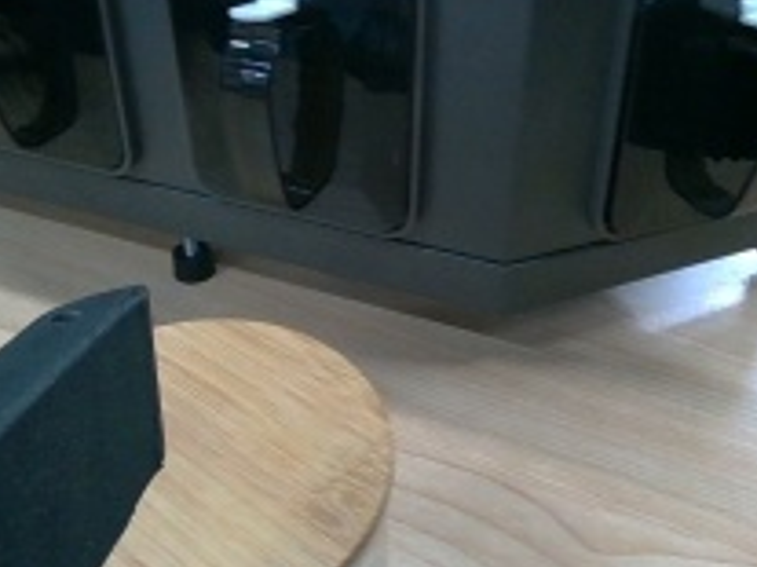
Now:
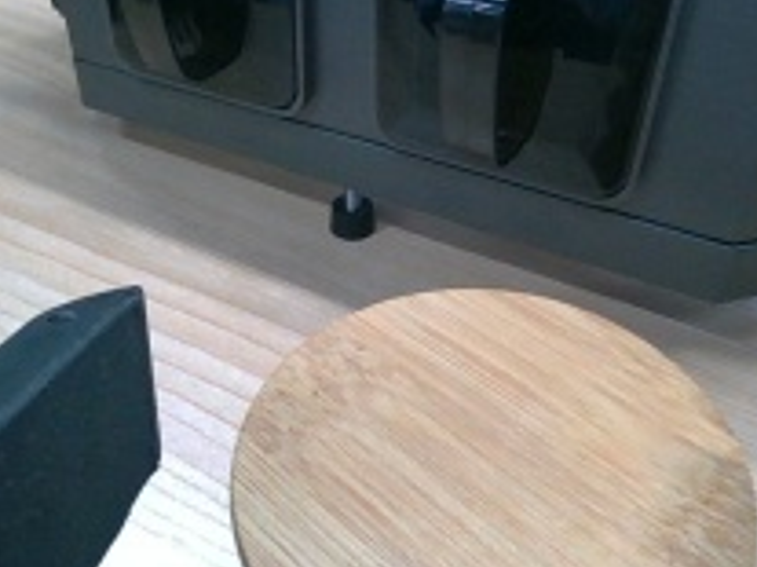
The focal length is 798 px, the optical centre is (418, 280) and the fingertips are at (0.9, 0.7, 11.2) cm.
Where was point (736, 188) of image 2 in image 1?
[498, 216]
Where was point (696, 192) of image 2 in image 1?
[467, 221]
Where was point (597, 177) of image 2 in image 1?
[383, 213]
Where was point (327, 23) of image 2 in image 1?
[142, 92]
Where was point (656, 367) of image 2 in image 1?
[341, 372]
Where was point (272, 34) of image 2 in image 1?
[97, 104]
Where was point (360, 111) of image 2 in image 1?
[180, 168]
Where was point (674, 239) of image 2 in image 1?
[458, 263]
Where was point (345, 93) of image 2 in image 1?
[166, 152]
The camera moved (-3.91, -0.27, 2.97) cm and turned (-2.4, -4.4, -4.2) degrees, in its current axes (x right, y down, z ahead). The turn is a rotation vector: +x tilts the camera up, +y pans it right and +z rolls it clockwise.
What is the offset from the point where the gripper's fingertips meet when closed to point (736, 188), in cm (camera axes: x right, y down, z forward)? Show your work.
Same point in image 1: (498, 216)
Lens distortion: small
Corrected for the turn = (498, 216) rotated by (2.4, 4.4, 4.2) degrees = (567, 190)
Shift in x = 567 − 736 = -169 px
Pixels from centre = 567 − 418 = 149 px
Depth = (focal length × move right − pixels from centre × move ahead) / shift = (798 × (-3.91) − 149 × 2.97) / (-169) = (-3120.18 − 442.53) / (-169) = -3562.71 / (-169) = 21.1 cm
Right of the camera = (x − centre x) × depth / focal length = (736 − 418) × 21.1 / 798 = 8.4 cm
Down from the camera = (y − centre y) × depth / focal length = (188 − 280) × 21.1 / 798 = -2.4 cm
Offset = (right, down, depth) − fingertips = (8.4, -2.4, 21.1) − (0.9, 0.7, 11.2) = (7.5, -3.1, 9.9) cm
Between the fingers? no
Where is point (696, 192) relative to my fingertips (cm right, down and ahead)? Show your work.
Same point in image 1: (467, 221)
Lens distortion: small
Corrected for the turn = (467, 221) rotated by (2.4, 4.4, 4.2) degrees = (535, 193)
Shift in x = 535 − 696 = -161 px
Pixels from centre = 535 − 418 = 117 px
Depth = (focal length × move right − pixels from centre × move ahead) / shift = (798 × (-3.91) − 117 × 2.97) / (-161) = (-3120.18 − 347.49) / (-161) = -3467.67 / (-161) = 21.5 cm
Right of the camera = (x − centre x) × depth / focal length = (696 − 418) × 21.5 / 798 = 7.5 cm
Down from the camera = (y − centre y) × depth / focal length = (192 − 280) × 21.5 / 798 = -2.4 cm
Offset = (right, down, depth) − fingertips = (7.5, -2.4, 21.5) − (0.9, 0.7, 11.2) = (6.6, -3.1, 10.3) cm
Between the fingers? no
